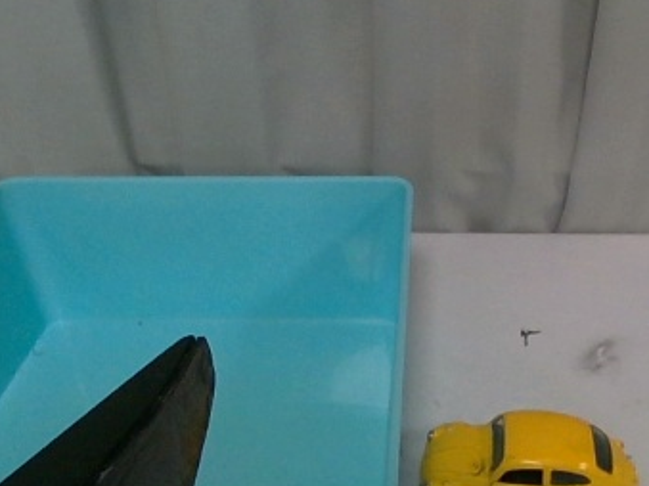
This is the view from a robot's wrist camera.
Question: whats the distance to the toy at pixel (537, 465) from the gripper fingers
Answer: I estimate 27.5 centimetres.

Question: would 50 centimetres of forward travel leave the gripper short of the turquoise bin at pixel (60, 284)
(Y/N)
Answer: N

Question: How much lateral travel brings the tool tip in line with the turquoise bin at pixel (60, 284)?
Answer: 24.4 centimetres to the left, more or less.

